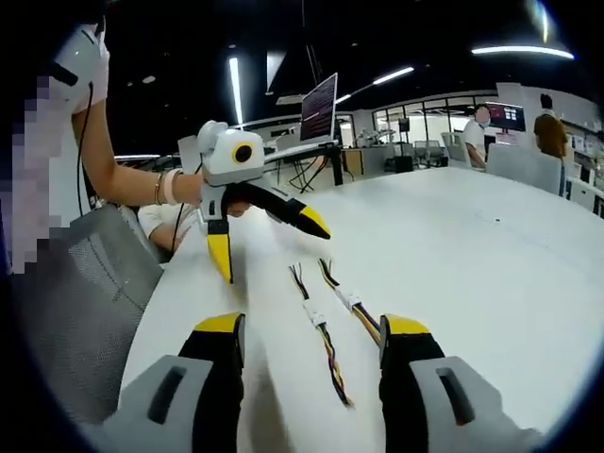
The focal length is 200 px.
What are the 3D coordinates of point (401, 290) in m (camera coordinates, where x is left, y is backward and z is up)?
(-0.093, -0.176, -0.060)

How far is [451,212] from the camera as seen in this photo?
1.042 feet

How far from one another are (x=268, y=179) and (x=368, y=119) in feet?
21.51

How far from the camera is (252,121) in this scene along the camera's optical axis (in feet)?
16.62

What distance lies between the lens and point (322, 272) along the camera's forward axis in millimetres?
231

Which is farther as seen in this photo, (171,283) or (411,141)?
(411,141)

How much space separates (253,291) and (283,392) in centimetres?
13.0

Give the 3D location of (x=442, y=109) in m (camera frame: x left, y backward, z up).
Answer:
(-3.753, -3.882, 3.349)

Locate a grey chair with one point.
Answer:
(80, 301)

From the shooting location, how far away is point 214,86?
9.126 feet

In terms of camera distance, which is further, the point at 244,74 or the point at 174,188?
the point at 244,74

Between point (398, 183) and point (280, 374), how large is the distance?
62.1 cm

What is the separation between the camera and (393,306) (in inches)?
6.30

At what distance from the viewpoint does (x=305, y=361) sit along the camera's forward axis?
12.5 centimetres

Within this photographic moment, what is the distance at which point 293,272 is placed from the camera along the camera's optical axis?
0.788 feet

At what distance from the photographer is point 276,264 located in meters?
0.26

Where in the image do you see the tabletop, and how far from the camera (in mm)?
[473, 254], 191 mm

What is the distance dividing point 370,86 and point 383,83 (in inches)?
16.45

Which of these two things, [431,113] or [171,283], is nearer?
[171,283]
